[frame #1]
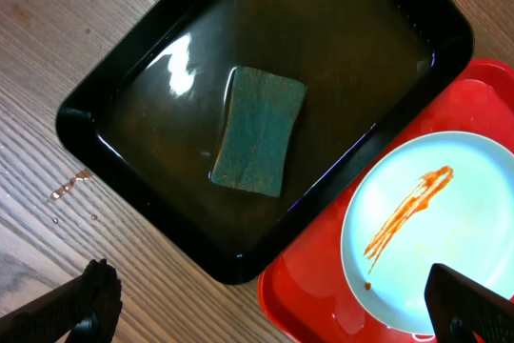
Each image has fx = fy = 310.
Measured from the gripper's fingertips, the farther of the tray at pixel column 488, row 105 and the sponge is the tray.
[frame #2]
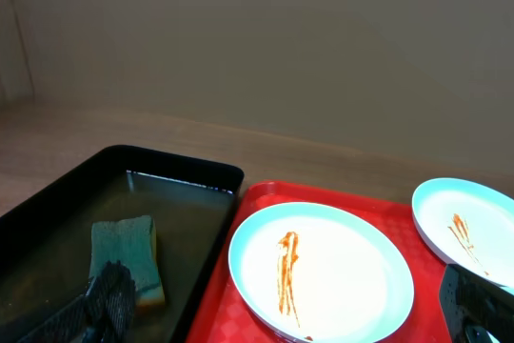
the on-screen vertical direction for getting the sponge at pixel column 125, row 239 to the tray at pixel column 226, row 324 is down
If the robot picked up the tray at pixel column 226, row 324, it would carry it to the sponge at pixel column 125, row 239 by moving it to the left in the frame.
